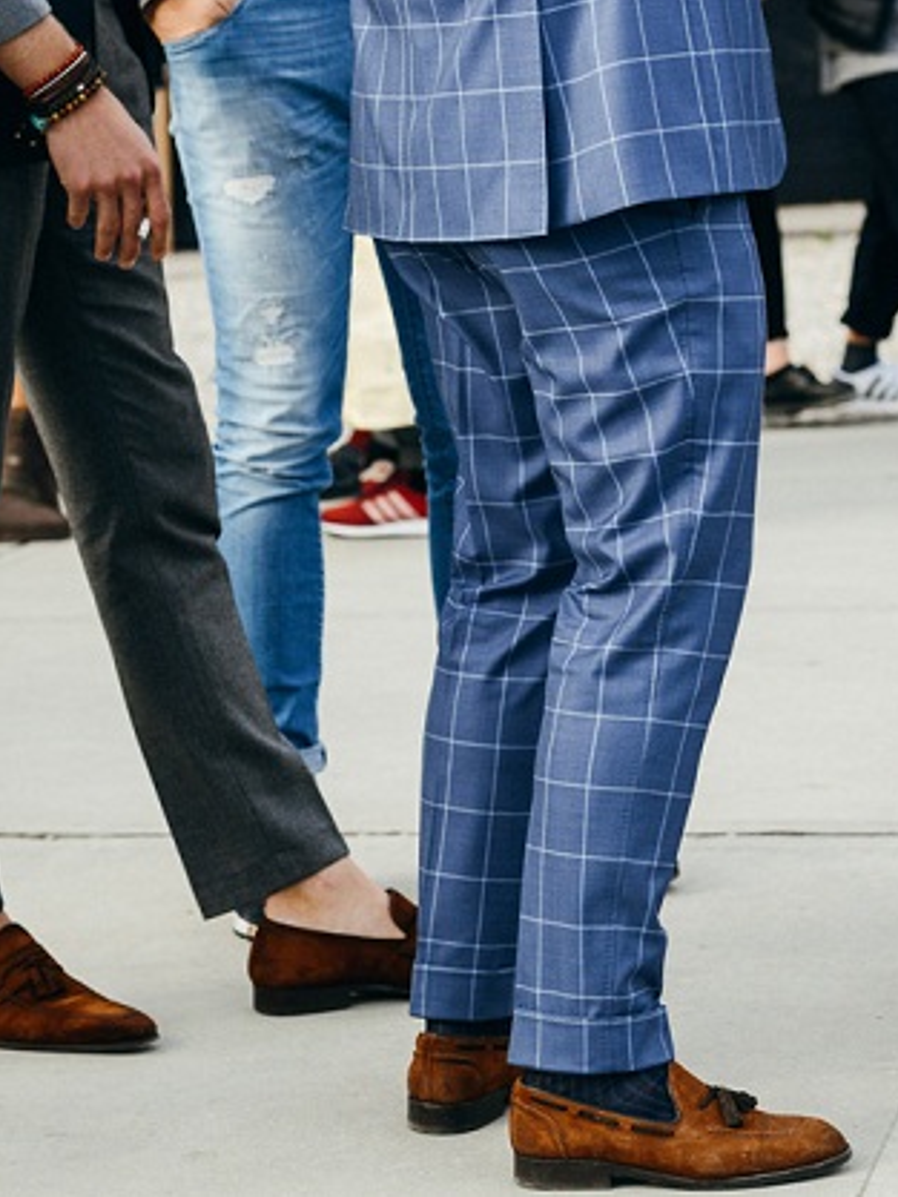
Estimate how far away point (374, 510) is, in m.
7.195
